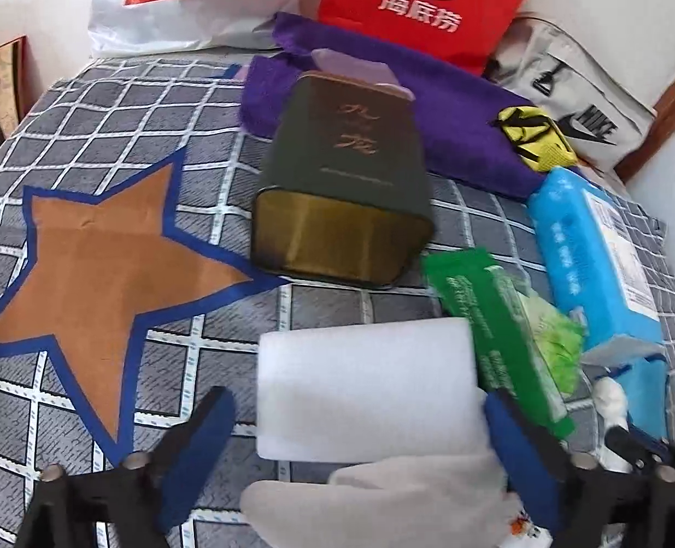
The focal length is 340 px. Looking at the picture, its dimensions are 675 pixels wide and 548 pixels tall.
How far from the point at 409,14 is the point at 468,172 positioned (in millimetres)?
235

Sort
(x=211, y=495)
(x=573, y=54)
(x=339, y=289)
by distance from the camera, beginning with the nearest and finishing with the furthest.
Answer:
1. (x=211, y=495)
2. (x=339, y=289)
3. (x=573, y=54)

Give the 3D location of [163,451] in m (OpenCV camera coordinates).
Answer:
(-0.045, 0.044, 0.068)

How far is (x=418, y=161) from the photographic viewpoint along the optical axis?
0.157 meters

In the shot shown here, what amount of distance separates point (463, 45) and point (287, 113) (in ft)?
1.071

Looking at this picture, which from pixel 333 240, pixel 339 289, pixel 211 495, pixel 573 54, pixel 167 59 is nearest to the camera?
pixel 211 495

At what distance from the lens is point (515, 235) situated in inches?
9.73

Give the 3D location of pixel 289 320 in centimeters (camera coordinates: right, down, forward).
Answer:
(-2.3, 2.2, 16.3)

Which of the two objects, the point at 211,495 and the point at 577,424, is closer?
the point at 211,495

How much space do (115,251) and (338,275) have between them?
12.5 cm

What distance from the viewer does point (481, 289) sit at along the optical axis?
0.551 feet

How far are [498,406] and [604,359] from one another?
0.177m

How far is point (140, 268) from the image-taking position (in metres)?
0.155

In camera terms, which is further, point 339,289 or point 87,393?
point 339,289

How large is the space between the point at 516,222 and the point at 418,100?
17.0 centimetres

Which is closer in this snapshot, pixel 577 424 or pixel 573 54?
pixel 577 424

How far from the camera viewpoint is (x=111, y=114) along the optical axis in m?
0.212

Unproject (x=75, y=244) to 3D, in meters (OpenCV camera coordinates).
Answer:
(-0.151, -0.020, 0.149)

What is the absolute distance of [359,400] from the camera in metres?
0.108

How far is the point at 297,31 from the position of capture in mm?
286

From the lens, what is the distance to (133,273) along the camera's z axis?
0.499ft

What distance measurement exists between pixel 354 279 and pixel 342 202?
0.189 ft

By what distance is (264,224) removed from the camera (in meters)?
0.145
